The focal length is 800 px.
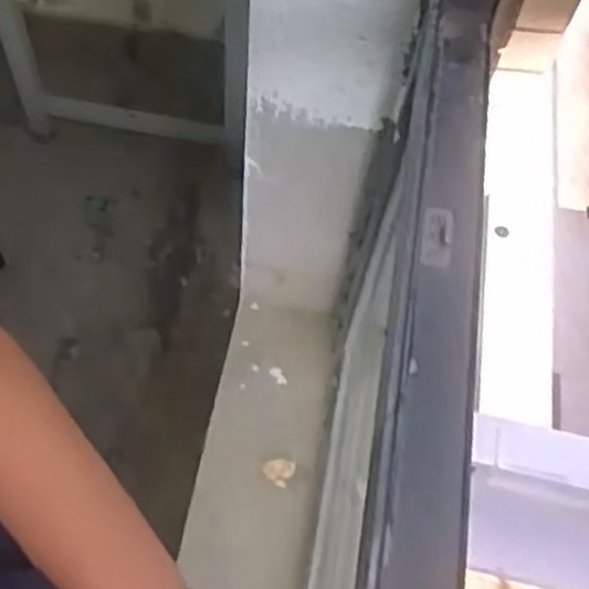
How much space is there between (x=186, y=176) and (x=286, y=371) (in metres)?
0.634

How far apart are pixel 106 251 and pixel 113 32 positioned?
681 millimetres

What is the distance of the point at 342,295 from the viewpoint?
3.744 ft

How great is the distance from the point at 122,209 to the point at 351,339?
2.490 feet

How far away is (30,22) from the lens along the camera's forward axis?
77.05 inches

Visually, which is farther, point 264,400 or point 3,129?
point 3,129

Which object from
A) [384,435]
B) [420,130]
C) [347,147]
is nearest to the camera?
[384,435]

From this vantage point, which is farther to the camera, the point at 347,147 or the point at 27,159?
the point at 27,159

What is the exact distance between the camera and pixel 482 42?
614mm

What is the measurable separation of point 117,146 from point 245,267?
69.5 centimetres

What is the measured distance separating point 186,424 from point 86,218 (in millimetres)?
486

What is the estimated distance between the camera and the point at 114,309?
158.7 cm

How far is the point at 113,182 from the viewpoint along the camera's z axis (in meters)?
1.677

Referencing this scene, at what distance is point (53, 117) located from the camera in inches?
66.41

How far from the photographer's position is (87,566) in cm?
36.1

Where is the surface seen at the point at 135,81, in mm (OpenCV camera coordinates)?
(-410, -550, 1989)

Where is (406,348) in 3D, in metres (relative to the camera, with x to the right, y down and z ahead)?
(0.062, 0.029, 0.474)

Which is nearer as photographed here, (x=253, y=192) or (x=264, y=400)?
(x=253, y=192)

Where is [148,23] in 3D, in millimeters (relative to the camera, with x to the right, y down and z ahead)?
(-383, -715, 2014)

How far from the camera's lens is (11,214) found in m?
1.661

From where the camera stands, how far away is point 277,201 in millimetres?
953

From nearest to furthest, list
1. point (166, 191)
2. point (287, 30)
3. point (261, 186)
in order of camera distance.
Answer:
point (287, 30), point (261, 186), point (166, 191)

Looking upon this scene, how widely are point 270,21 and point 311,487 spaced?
0.619 meters
